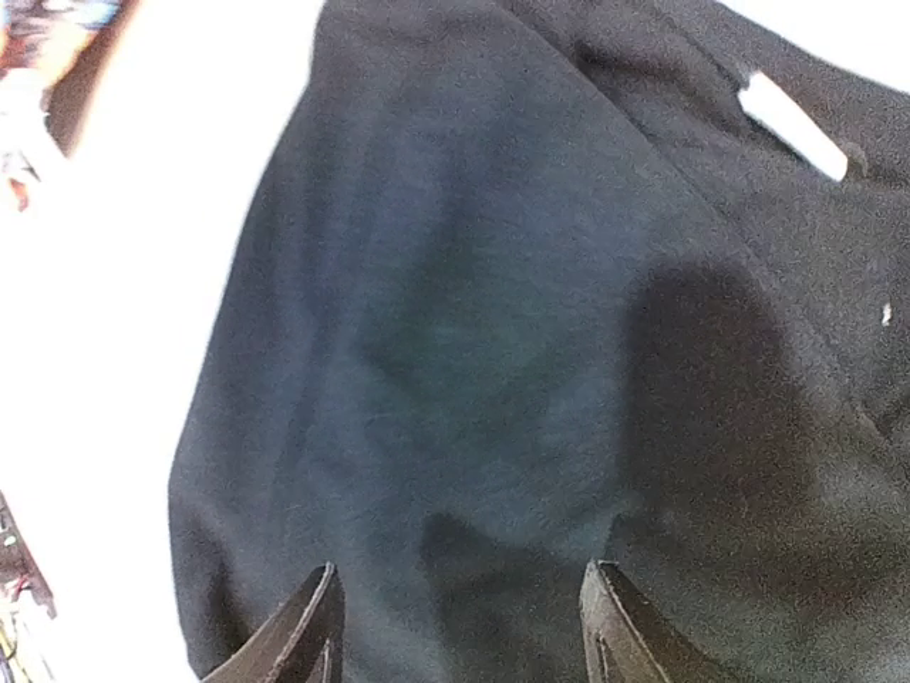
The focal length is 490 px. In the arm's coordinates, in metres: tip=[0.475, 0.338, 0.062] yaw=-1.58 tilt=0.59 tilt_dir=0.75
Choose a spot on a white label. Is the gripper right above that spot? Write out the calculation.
White label: pixel (796, 125)
Where the gripper would land: (530, 513)
Offset right in the picture ≈ 0.081 m
Offset up in the picture ≈ 0.109 m
Picture right, in the arm's axes = (cos(yaw), sin(yaw)) = (cos(-1.58), sin(-1.58)) = (-0.009, -1.000)
Picture up, in the arm's axes = (-sin(yaw), cos(yaw)) = (1.000, -0.009)
Move = offset right × picture right + offset up × picture up = 0.081 × (-0.009, -1.000) + 0.109 × (1.000, -0.009) = (0.108, -0.082) m
Goal = tip + move = (0.475, 0.338) + (0.108, -0.082) = (0.583, 0.256) m
Length of the move = √(0.108² + (-0.082)²) = 0.136 m
Lined up (within 0.02 m)? 0.136 ≥ 0.02, so no
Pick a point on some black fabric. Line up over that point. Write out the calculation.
Black fabric: pixel (469, 313)
Where the gripper would land: (530, 513)
Offset right in the picture ≈ -0.019 m
Offset up in the picture ≈ 0.060 m
Picture right, in the arm's axes = (cos(yaw), sin(yaw)) = (cos(-1.58), sin(-1.58)) = (-0.009, -1.000)
Picture up, in the arm's axes = (-sin(yaw), cos(yaw)) = (1.000, -0.009)
Move = offset right × picture right + offset up × picture up = -0.019 × (-0.009, -1.000) + 0.060 × (1.000, -0.009) = (0.060, 0.018) m
Goal = tip + move = (0.475, 0.338) + (0.060, 0.018) = (0.535, 0.356) m
Length of the move = √(0.060² + 0.018²) = 0.063 m
Lined up before moving (within 0.02 m)? 0.063 ≥ 0.02, so no
